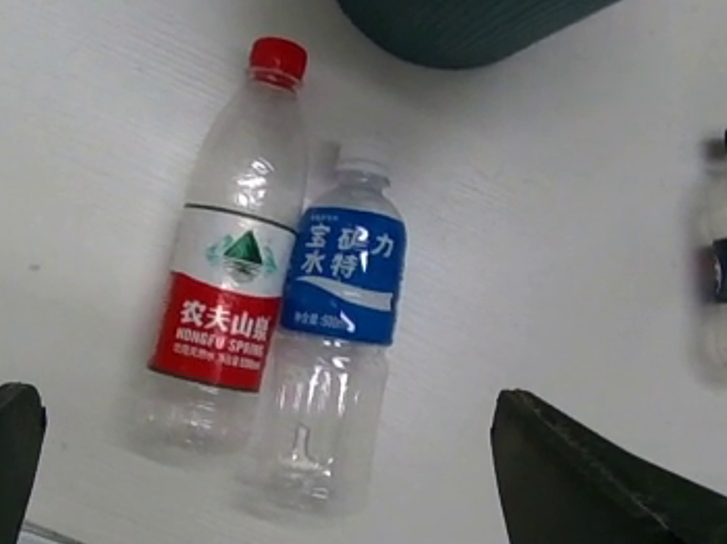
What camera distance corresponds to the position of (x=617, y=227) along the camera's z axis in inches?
21.27

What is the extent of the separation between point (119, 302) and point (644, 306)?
0.332 metres

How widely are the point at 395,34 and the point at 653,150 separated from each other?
0.192 m

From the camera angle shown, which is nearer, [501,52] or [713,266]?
[501,52]

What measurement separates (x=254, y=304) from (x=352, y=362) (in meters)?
0.074

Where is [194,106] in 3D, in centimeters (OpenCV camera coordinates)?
(-10.0, -9.7, 47.7)

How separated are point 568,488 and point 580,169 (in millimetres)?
449

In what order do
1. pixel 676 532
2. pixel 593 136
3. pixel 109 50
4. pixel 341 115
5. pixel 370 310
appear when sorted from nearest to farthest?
1. pixel 676 532
2. pixel 370 310
3. pixel 109 50
4. pixel 341 115
5. pixel 593 136

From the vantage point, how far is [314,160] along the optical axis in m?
0.494

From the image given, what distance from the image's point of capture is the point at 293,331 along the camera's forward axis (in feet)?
1.449

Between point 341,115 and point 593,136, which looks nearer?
point 341,115

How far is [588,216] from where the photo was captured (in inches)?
21.09

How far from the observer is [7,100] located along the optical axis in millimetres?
451

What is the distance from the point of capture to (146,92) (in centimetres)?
47.1

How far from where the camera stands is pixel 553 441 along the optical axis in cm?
11.8

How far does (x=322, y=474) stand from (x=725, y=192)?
1.020 ft

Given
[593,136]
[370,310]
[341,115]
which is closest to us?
[370,310]

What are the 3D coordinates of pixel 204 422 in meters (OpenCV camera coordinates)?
(-0.083, 0.078, 0.417)

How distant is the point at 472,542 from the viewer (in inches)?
19.95

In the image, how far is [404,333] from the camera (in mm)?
503

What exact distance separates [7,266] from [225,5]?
199 mm

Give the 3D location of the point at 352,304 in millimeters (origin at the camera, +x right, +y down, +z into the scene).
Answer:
(-7, 17, 431)
